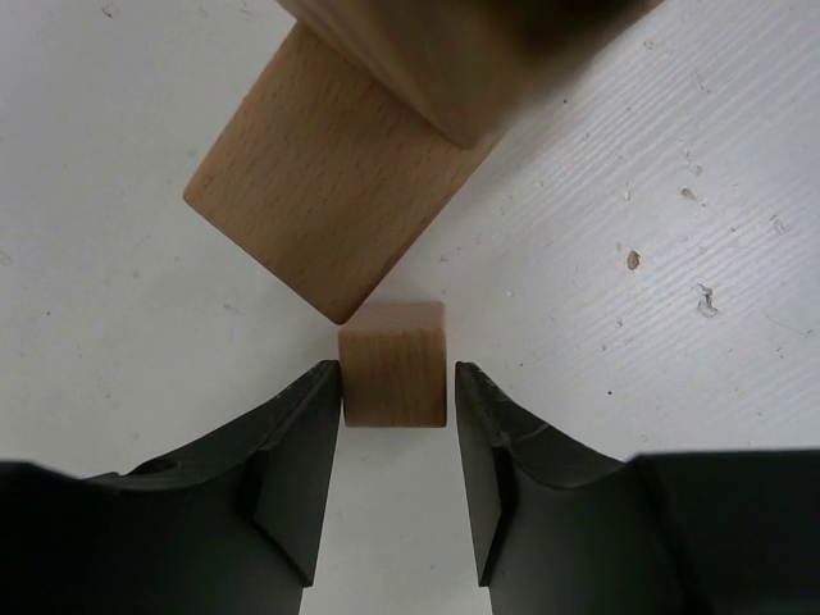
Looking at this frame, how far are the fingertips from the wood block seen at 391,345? 0.5 inches
